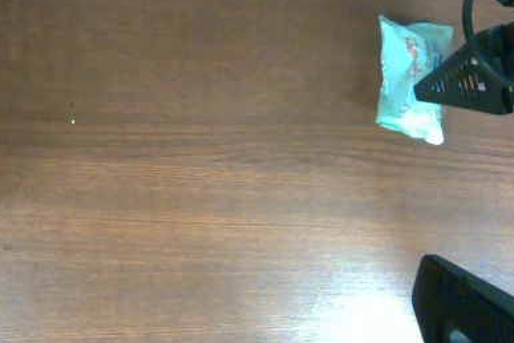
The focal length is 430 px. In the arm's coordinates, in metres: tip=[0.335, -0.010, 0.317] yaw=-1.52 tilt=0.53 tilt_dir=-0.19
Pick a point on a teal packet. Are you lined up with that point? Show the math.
Teal packet: at (417, 43)
Where the gripper would land: (158, 183)
Offset right in the picture ≈ 0.251 m
Offset up in the picture ≈ 0.139 m
Picture right, in the arm's axes = (cos(yaw), sin(yaw)) = (cos(-1.52), sin(-1.52)) = (0.051, -0.999)
Picture up, in the arm's axes = (-sin(yaw), cos(yaw)) = (0.999, 0.051)
Move = offset right · picture right + offset up · picture up = 0.251 · (0.051, -0.999) + 0.139 · (0.999, 0.051) = (0.152, -0.244) m
New position = tip + move = (0.335, -0.010) + (0.152, -0.244) = (0.487, -0.254) m
Length of the move = √(0.152² + (-0.244)²) = 0.287 m
Lined up (within 0.02 m)? 0.287 ≥ 0.02, so no
